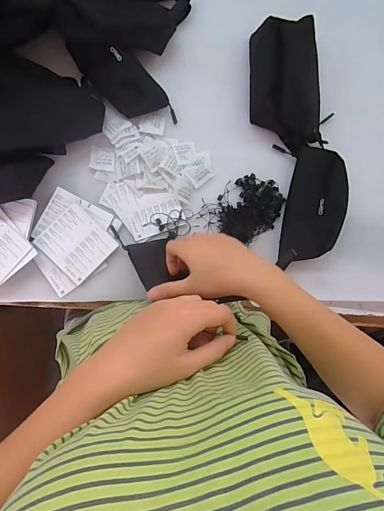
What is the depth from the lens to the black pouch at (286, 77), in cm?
54.5
